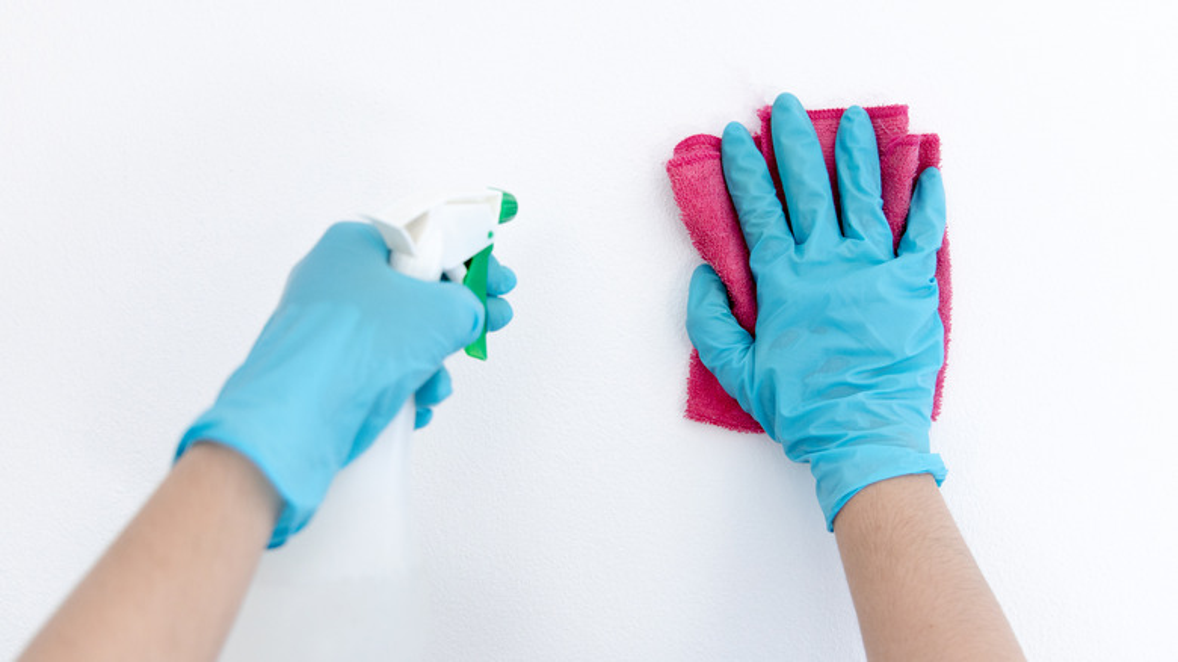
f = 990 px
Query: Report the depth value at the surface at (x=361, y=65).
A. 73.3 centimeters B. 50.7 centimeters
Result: B.
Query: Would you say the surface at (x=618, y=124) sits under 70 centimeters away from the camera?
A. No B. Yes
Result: B.
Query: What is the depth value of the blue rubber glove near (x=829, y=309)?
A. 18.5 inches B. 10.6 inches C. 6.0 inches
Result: A.
